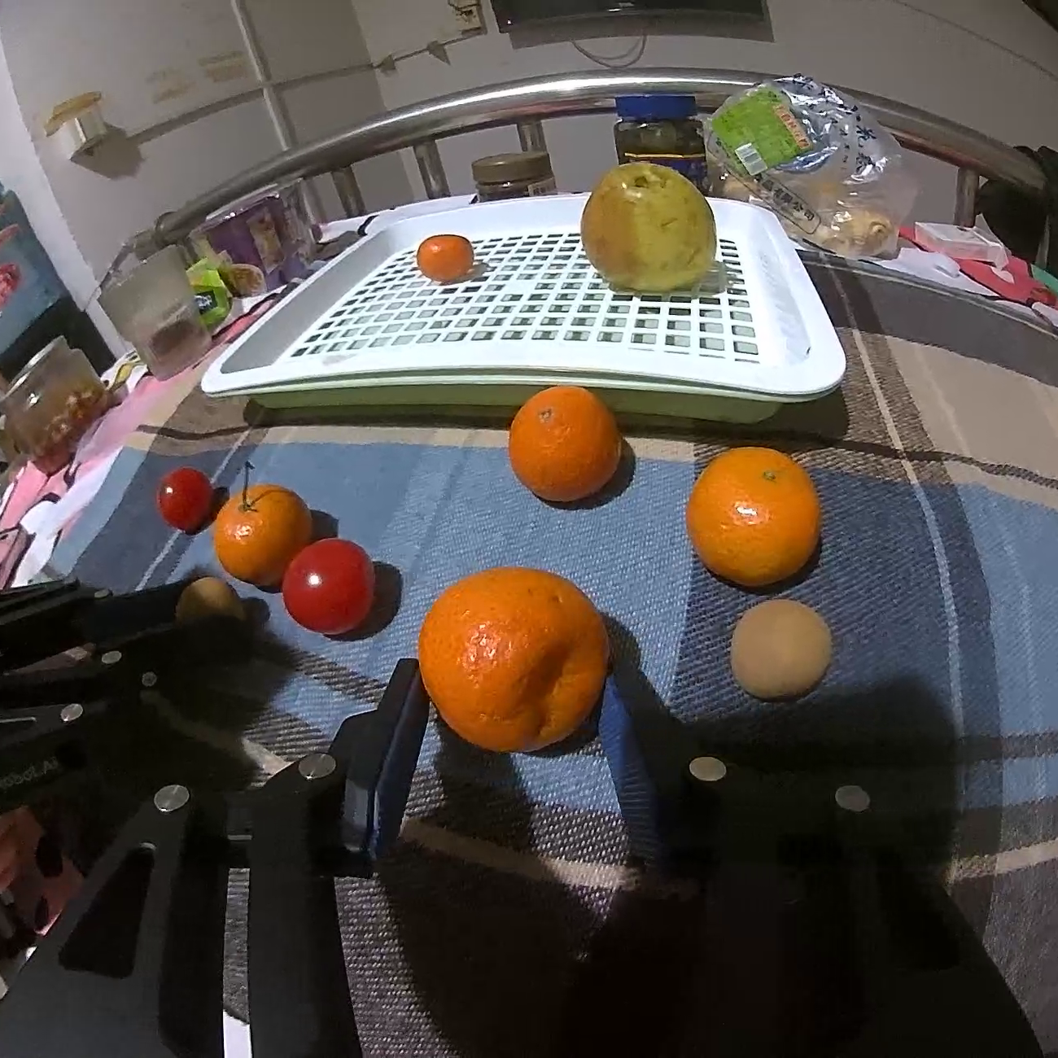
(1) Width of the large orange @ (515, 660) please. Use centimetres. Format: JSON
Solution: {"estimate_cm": 4.3}
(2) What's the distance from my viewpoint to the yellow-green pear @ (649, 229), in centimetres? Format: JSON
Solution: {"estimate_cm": 19.2}
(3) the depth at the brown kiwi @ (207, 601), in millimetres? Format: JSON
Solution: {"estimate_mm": 149}
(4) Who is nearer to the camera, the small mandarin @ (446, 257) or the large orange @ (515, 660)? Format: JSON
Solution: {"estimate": "large orange"}
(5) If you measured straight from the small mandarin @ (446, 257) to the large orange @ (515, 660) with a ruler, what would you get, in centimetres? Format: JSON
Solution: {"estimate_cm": 27.1}
